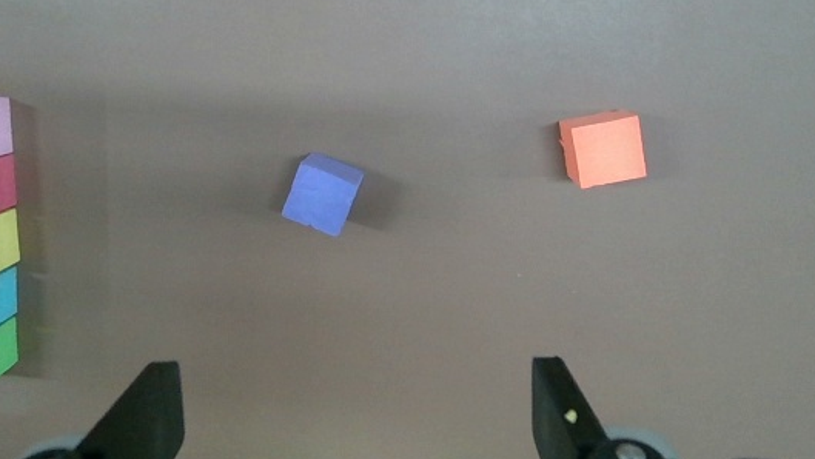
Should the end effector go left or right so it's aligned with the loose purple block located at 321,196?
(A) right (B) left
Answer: B
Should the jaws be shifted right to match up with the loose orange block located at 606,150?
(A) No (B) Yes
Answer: B
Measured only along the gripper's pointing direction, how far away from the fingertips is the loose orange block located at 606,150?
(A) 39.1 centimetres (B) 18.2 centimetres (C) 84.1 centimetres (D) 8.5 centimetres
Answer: A
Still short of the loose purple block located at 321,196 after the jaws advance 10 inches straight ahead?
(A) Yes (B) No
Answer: A
